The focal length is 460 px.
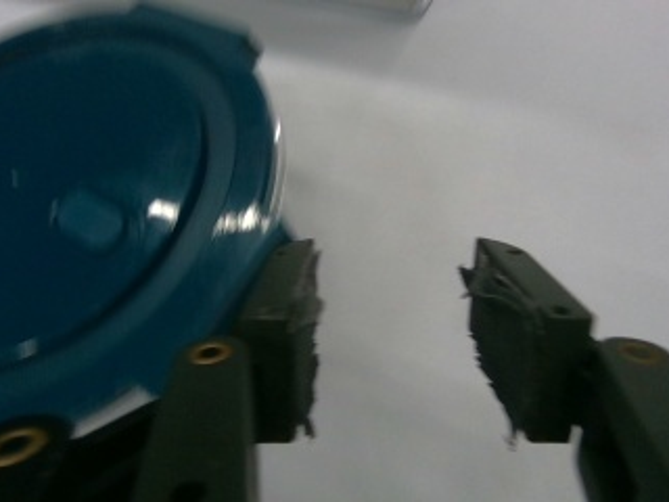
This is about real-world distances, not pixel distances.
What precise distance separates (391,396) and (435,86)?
143 millimetres

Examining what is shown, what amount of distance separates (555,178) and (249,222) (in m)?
0.137

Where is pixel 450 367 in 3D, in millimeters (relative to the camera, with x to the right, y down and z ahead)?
(41, 41, 159)

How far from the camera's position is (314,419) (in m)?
0.160

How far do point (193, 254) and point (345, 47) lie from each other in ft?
0.537

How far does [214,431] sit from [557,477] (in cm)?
12.9

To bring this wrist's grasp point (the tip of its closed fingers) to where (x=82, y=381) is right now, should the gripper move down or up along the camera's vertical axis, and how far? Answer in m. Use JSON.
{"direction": "down", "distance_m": 0.022}

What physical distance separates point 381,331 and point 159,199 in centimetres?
8.9

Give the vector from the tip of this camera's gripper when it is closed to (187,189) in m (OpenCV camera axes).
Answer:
(-0.054, -0.023, 0.013)

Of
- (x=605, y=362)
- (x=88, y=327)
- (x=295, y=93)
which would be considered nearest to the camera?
(x=605, y=362)

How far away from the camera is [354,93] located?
0.722 ft

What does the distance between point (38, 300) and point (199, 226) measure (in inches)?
1.77

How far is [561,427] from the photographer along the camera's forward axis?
7.4 centimetres

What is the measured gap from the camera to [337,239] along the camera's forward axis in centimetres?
18.8

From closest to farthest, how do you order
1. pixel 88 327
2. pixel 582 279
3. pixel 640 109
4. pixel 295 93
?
pixel 88 327 < pixel 582 279 < pixel 640 109 < pixel 295 93

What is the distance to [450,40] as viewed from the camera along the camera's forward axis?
0.223m

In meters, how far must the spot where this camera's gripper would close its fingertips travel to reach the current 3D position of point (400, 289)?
0.064

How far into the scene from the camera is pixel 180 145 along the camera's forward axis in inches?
5.18

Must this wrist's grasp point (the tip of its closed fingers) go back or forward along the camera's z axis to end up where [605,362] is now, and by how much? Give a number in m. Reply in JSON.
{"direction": "back", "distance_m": 0.048}

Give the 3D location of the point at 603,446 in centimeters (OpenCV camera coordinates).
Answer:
(3.8, 2.8, 6.3)

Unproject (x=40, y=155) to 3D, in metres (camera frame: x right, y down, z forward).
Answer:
(-0.087, -0.028, 0.139)

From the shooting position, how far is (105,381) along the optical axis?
94mm

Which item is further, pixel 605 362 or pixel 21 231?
pixel 21 231

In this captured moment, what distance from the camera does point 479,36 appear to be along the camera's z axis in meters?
0.221

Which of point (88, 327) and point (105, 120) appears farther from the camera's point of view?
point (105, 120)

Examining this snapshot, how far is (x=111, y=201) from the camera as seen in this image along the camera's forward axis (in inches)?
5.01
